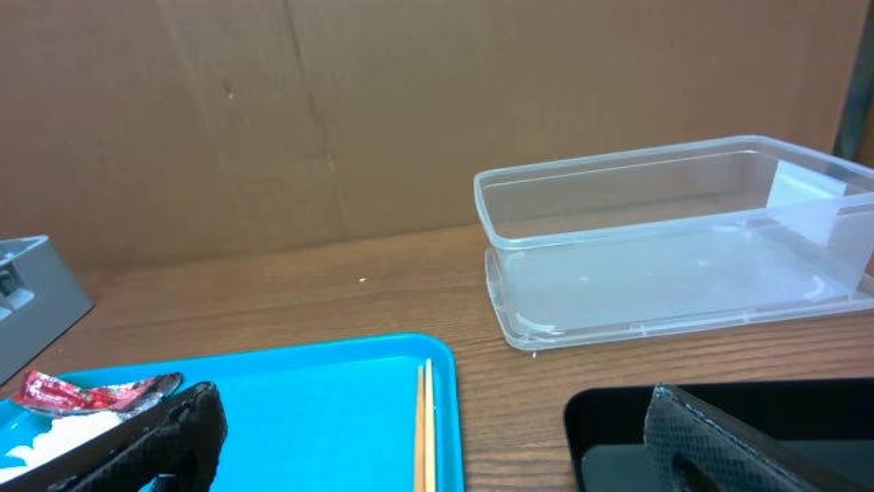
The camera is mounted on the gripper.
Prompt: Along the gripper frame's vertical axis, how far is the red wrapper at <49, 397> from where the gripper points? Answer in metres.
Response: It's 0.199 metres down in the gripper's frame.

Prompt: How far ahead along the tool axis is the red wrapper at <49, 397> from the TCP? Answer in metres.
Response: Estimated 0.208 metres.

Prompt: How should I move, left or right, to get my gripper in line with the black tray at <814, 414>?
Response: Right for the black tray at <814, 414>.

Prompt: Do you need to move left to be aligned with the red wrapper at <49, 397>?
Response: yep

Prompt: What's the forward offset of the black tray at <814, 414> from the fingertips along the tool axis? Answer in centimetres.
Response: 12.2 centimetres in the pointing direction.

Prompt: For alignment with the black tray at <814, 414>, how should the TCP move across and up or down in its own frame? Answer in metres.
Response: Move 0.222 metres right and 0.126 metres down.

